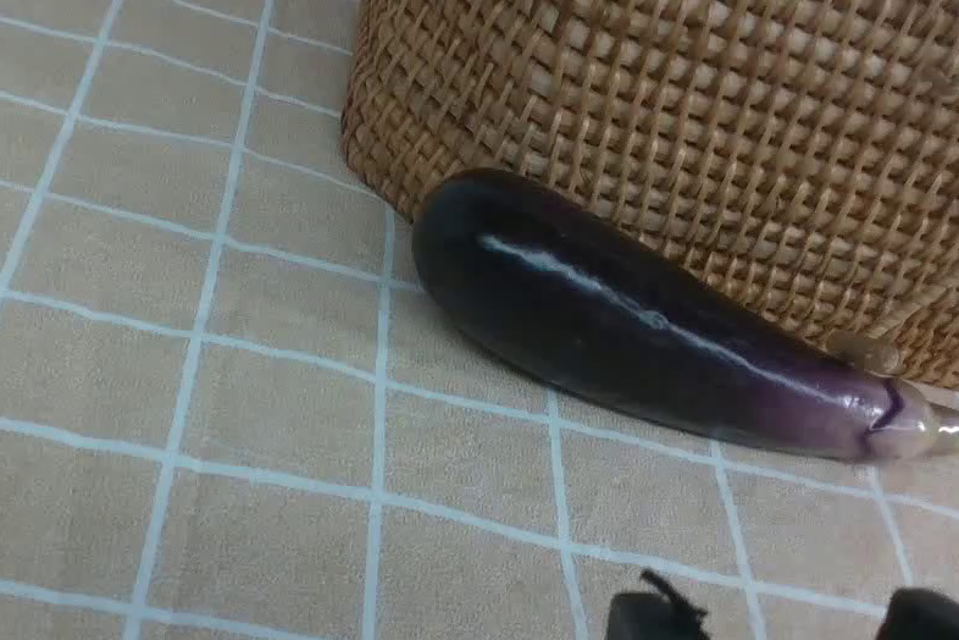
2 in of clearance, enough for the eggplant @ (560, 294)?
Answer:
yes
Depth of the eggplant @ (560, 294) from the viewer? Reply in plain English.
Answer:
Along the camera's viewing axis, the eggplant @ (560, 294) is 0.28 m out.
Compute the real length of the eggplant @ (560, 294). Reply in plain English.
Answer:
The real-world length of the eggplant @ (560, 294) comes to approximately 0.15 m.
